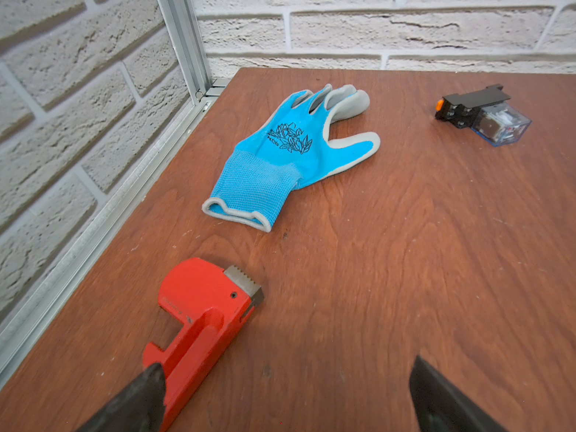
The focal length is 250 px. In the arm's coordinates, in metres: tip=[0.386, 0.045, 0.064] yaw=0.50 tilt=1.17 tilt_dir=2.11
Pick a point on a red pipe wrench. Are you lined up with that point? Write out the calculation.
Red pipe wrench: pixel (201, 307)
Going straight down, the gripper lands at: (298, 393)
Error right in the image ~ -0.057 m
Error up in the image ~ 0.038 m
Image right, in the arm's axes = (cos(yaw), sin(yaw)) = (cos(0.50), sin(0.50)) = (0.878, 0.479)
Image up, in the arm's axes = (-sin(yaw), cos(yaw)) = (-0.479, 0.878)
Move = error right * image right + error up * image up = -0.057 * (0.878, 0.479) + 0.038 * (-0.479, 0.878) = (-0.068, 0.006) m
Target = tip + move = (0.386, 0.045) + (-0.068, 0.006) = (0.318, 0.051) m
Length of the move = sqrt((-0.068)**2 + 0.006**2) = 0.068 m
Lined up (within 0.02 m)? 0.068 >= 0.02, so no
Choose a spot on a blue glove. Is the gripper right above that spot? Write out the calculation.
Blue glove: pixel (286, 160)
Going straight down, the gripper lands at: (298, 393)
Error right in the image ~ -0.007 m
Error up in the image ~ 0.178 m
Image right, in the arm's axes = (cos(yaw), sin(yaw)) = (cos(0.50), sin(0.50)) = (0.878, 0.479)
Image up, in the arm's axes = (-sin(yaw), cos(yaw)) = (-0.479, 0.878)
Move = error right * image right + error up * image up = -0.007 * (0.878, 0.479) + 0.178 * (-0.479, 0.878) = (-0.091, 0.153) m
Target = tip + move = (0.386, 0.045) + (-0.091, 0.153) = (0.295, 0.198) m
Length of the move = sqrt((-0.091)**2 + 0.153**2) = 0.178 m
Lined up (within 0.02 m)? 0.178 >= 0.02, so no
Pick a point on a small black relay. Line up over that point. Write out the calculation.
Small black relay: pixel (485, 115)
Going straight down, the gripper lands at: (298, 393)
Error right in the image ~ 0.196 m
Error up in the image ~ 0.222 m
Image right, in the arm's axes = (cos(yaw), sin(yaw)) = (cos(0.50), sin(0.50)) = (0.878, 0.479)
Image up, in the arm's axes = (-sin(yaw), cos(yaw)) = (-0.479, 0.878)
Move = error right * image right + error up * image up = 0.196 * (0.878, 0.479) + 0.222 * (-0.479, 0.878) = (0.066, 0.289) m
Target = tip + move = (0.386, 0.045) + (0.066, 0.289) = (0.452, 0.334) m
Length of the move = sqrt(0.066**2 + 0.289**2) = 0.296 m
Lined up to begin with (within 0.02 m)? 0.296 >= 0.02, so no
